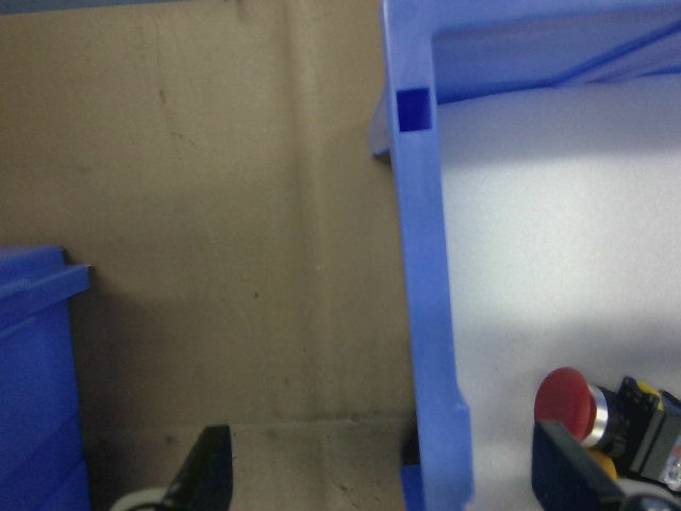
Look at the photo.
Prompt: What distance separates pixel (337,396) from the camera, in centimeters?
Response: around 26.6 cm

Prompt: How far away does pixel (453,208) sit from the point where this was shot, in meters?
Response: around 0.254 m

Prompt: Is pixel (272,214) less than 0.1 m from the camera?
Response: no

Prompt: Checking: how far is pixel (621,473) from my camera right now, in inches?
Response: around 9.5 in

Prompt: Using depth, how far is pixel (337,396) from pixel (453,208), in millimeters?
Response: around 118 mm

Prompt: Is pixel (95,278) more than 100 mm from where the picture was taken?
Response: yes

